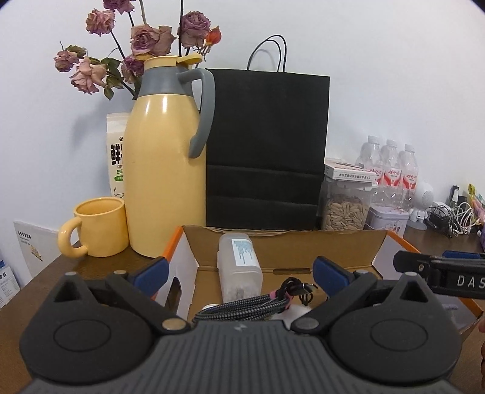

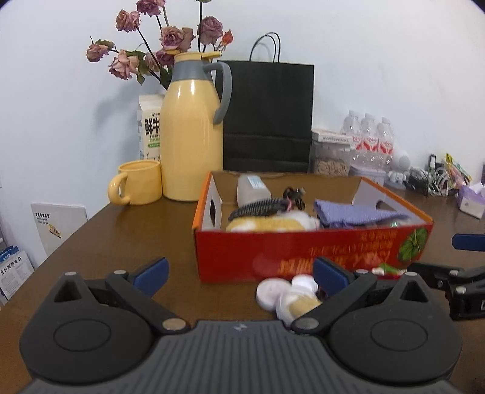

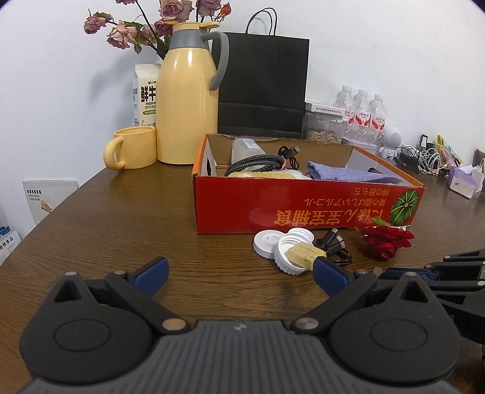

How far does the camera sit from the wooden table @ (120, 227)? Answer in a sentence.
The wooden table @ (120, 227) is at a depth of 25.1 centimetres.

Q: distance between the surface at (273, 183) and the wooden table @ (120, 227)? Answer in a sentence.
The real-world distance between the surface at (273, 183) and the wooden table @ (120, 227) is approximately 18.9 centimetres.

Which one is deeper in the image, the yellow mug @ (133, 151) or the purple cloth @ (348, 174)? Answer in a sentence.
Between the purple cloth @ (348, 174) and the yellow mug @ (133, 151), the one lying at greater depth is the yellow mug.

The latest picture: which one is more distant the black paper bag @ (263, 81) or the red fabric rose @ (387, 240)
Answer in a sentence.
In terms of distance to the camera, between the black paper bag @ (263, 81) and the red fabric rose @ (387, 240) the larger belongs to the black paper bag.

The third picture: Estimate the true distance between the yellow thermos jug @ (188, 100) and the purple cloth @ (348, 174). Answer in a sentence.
The Euclidean distance from the yellow thermos jug @ (188, 100) to the purple cloth @ (348, 174) measures 32.1 centimetres.

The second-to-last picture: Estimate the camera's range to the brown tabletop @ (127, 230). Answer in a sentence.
The distance from the camera to the brown tabletop @ (127, 230) comes out to 34.2 centimetres.

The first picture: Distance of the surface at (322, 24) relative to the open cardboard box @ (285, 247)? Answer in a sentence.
The open cardboard box @ (285, 247) and the surface at (322, 24) sit about 55.8 centimetres from each other.

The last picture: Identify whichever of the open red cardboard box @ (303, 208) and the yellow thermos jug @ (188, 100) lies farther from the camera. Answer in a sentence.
From the camera's viewpoint, the farther of the open red cardboard box @ (303, 208) and the yellow thermos jug @ (188, 100) is the yellow thermos jug.

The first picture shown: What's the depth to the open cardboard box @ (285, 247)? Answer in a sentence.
The camera sees the open cardboard box @ (285, 247) at a depth of 31.2 centimetres.

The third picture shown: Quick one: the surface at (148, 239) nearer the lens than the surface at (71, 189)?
Yes

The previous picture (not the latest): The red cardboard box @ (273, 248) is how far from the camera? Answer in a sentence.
In camera coordinates, the red cardboard box @ (273, 248) has a depth of 22.3 centimetres.

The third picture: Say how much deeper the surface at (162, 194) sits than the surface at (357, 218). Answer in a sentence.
Relative to the camera, the surface at (162, 194) is deeper than the surface at (357, 218) by 7.5 centimetres.

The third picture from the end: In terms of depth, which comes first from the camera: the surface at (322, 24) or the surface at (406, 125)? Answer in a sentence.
The nearer to the camera, of the surface at (322, 24) and the surface at (406, 125), is the surface at (322, 24).

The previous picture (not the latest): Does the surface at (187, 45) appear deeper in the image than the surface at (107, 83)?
No

